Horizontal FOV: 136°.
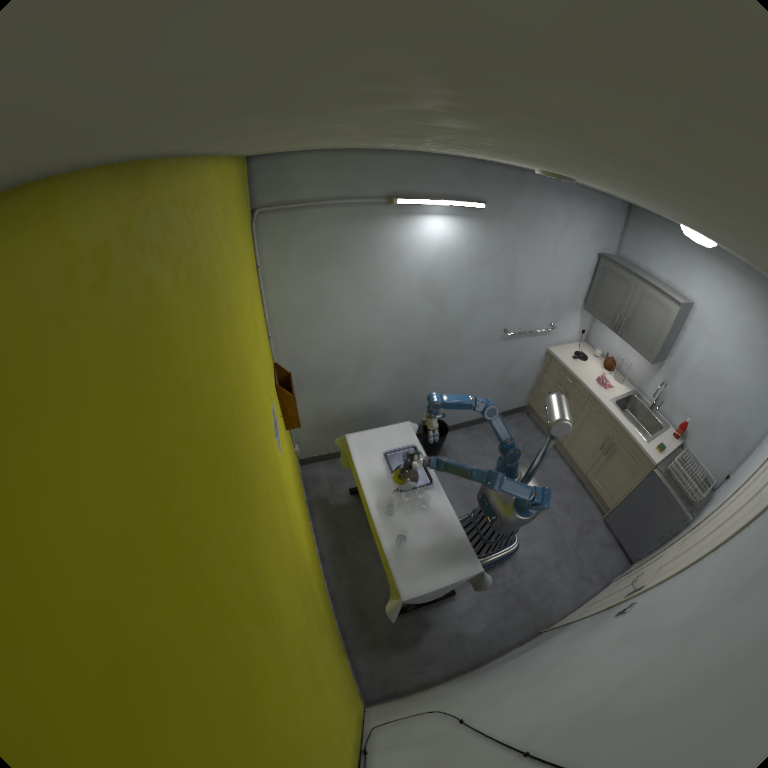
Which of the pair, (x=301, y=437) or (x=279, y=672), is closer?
(x=279, y=672)

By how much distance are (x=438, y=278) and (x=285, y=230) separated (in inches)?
40.86

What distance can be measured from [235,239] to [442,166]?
4.376ft

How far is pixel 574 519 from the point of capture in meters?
2.439

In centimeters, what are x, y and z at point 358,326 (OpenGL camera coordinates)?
(-17.0, 38.2, -211.7)

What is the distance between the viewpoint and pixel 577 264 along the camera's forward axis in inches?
92.02

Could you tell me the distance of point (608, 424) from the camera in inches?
91.58

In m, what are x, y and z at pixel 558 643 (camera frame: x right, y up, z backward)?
(0.882, -1.312, -1.084)

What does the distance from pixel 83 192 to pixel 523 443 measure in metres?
3.536

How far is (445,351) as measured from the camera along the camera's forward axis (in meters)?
2.514

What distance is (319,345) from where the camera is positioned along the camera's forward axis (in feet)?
6.937

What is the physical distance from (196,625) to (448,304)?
2.268 metres

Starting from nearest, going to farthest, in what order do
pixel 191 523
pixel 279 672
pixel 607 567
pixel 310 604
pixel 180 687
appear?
1. pixel 180 687
2. pixel 191 523
3. pixel 279 672
4. pixel 310 604
5. pixel 607 567

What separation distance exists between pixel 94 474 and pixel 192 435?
0.204m

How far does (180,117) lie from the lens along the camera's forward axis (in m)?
0.085

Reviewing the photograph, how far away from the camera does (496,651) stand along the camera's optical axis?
163.5cm

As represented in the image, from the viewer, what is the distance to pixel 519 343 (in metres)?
2.739

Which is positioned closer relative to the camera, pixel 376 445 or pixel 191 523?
pixel 191 523

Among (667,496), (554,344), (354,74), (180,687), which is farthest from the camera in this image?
(554,344)

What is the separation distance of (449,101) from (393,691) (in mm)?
2535

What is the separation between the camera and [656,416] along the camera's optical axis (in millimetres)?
2192

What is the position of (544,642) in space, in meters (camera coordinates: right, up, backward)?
(0.945, -1.523, -1.299)

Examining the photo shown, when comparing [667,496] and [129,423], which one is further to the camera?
[667,496]
